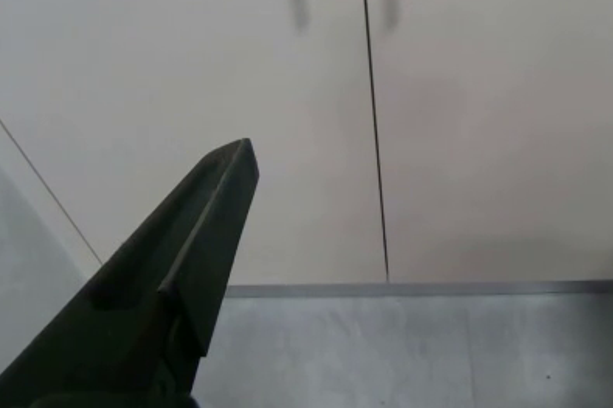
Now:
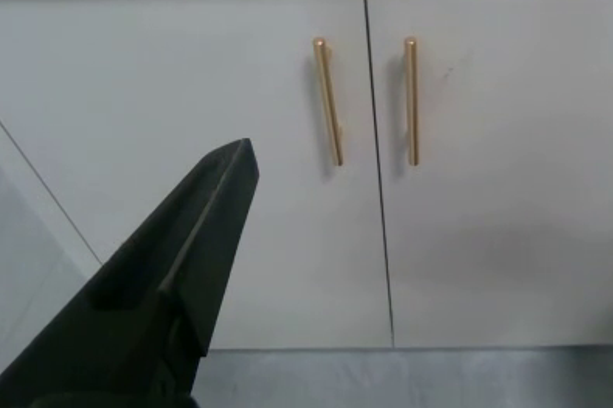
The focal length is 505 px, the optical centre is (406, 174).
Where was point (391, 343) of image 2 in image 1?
[386, 279]
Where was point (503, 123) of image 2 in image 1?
out of view
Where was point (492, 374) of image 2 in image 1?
[503, 321]
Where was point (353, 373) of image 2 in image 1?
[341, 320]
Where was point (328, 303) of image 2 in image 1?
[308, 218]
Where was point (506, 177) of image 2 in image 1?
[528, 22]
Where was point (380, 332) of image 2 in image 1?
[373, 261]
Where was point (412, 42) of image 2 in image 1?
out of view
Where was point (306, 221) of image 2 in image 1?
[277, 91]
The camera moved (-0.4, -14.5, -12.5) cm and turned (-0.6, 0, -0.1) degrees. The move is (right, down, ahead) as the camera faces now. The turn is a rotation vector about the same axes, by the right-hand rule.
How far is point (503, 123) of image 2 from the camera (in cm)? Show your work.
Match in image 1: out of view, so can't triangulate
Depth by eye ≈ 52.0 cm
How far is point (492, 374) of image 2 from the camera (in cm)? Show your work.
Match in image 1: (503, 321)
Lens distortion: small
Corrected for the turn = (503, 321) rotated by (0.6, 0, 0.1) degrees = (502, 315)
Shift in y = 315 - 374 = -59 px
Pixels from centre = 315 - 174 = 141 px
Depth = (focal length * move down - pixels from centre * move ahead) / shift = (505 * (-14.5) - 141 * (-12.5)) / (-59) = (-7322.5 - (-1762.5)) / (-59) = -5560 / (-59) = 94.2 cm
